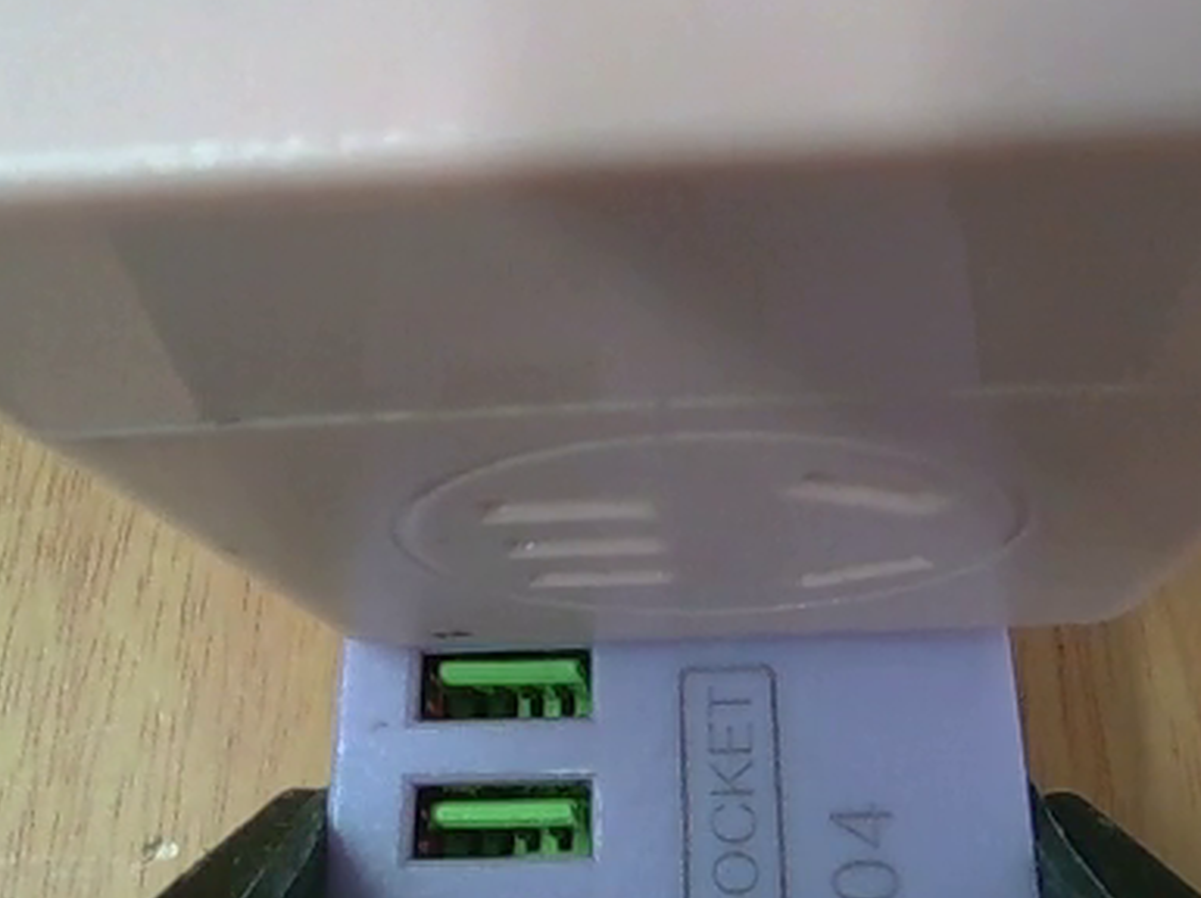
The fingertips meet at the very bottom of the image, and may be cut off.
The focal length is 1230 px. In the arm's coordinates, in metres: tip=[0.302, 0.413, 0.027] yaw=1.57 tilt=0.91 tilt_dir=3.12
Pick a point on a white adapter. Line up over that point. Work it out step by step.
White adapter: pixel (612, 163)
Where the gripper would land: (679, 862)
Gap right in the picture ~ -0.004 m
Gap up in the picture ~ 0.009 m
Picture right, in the arm's axes = (cos(yaw), sin(yaw)) = (cos(1.57), sin(1.57)) = (0.001, 1.000)
Picture up, in the arm's axes = (-sin(yaw), cos(yaw)) = (-1.000, 0.001)
Move = gap right * picture right + gap up * picture up = -0.004 * (0.001, 1.000) + 0.009 * (-1.000, 0.001) = (-0.009, -0.004) m
Goal = tip + move = (0.302, 0.413) + (-0.009, -0.004) = (0.293, 0.409) m
Distance to move = sqrt((-0.009)**2 + (-0.004)**2) = 0.010 m
Lined up before moving (within 0.02 m)? 0.010 < 0.02, so yes
